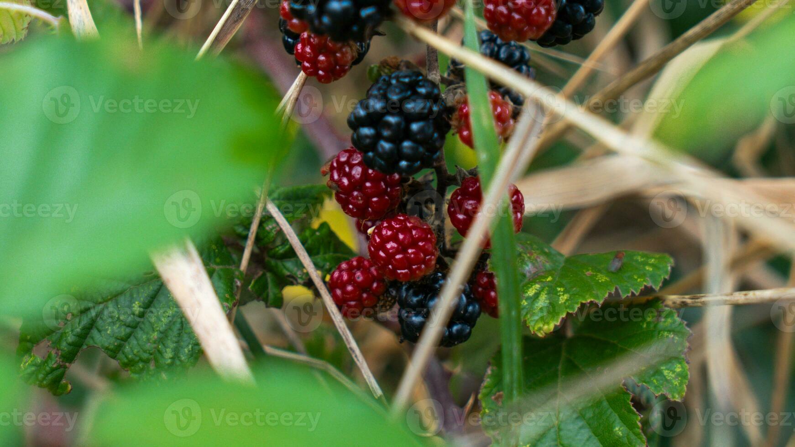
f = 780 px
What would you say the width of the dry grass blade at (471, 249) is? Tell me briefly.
Looks like 3 mm.
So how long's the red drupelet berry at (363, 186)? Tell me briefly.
around 15 mm
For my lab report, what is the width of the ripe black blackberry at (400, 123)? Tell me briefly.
I'd put it at 19 mm.
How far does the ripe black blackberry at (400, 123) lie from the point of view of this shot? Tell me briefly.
It's 140 mm away.
